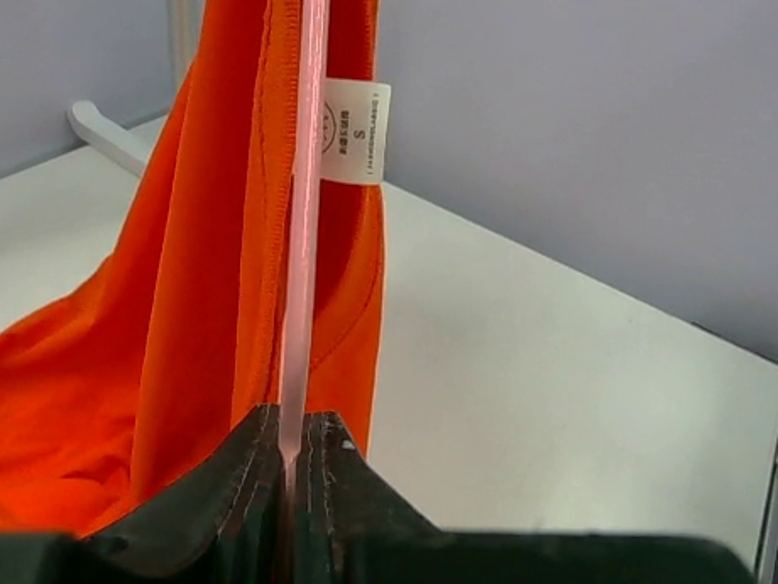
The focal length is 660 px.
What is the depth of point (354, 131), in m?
0.168
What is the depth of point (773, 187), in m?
0.571
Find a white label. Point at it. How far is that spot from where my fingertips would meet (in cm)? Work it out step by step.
Where the fingertips would meet: pixel (293, 422), depth ≈ 14.9 cm
White label: pixel (354, 132), depth ≈ 16.8 cm
Ahead = object depth − fingertip depth = 16.8 − 14.9 = 1.9 cm
Right of the fingertips ≈ 1.5 cm
Down from the fingertips ≈ -7.1 cm
Straight-line distance = √(ahead² + right² + down²) = √(1.9² + 1.5² + (-7.1)²) = 7.5 cm
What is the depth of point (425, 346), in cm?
54.7
